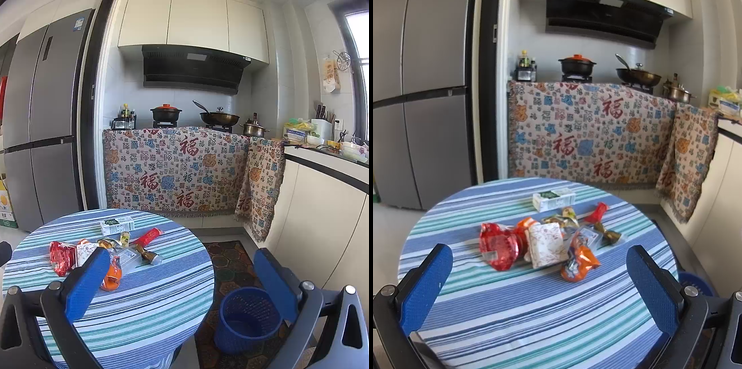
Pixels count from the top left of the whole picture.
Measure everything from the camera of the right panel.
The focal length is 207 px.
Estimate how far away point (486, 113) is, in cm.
91.3
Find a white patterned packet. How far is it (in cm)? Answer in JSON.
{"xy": [545, 245], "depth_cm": 36.2}
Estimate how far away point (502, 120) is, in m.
0.949
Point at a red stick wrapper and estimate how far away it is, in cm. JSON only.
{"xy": [597, 212], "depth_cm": 50.2}
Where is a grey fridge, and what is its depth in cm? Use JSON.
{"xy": [419, 109], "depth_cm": 89.3}
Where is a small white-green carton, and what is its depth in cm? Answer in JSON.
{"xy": [553, 198], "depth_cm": 54.1}
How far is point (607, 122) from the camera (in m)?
0.969
